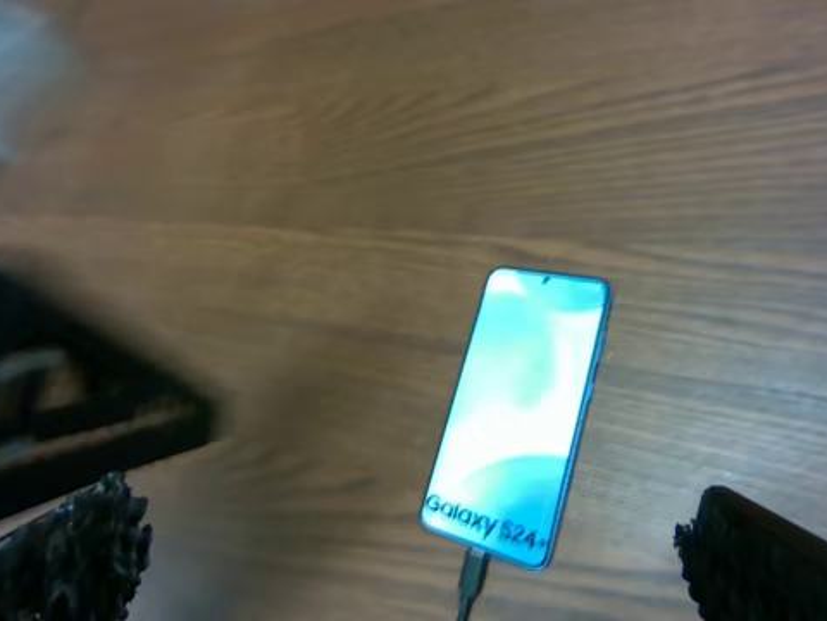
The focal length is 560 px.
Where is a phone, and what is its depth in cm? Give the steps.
Pixel: (502, 475)
Edges: (482, 550), (549, 273)
Size in pixels = √((549 - 482)² + (550 - 273)²) = 285 px
Real size ≈ 15.6 cm
Depth = focal length × real size / size in pixels = 560 × 15.6 / 285 = 30.7 cm
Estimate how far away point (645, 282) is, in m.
0.310
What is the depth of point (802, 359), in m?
0.265
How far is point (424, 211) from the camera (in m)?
0.393
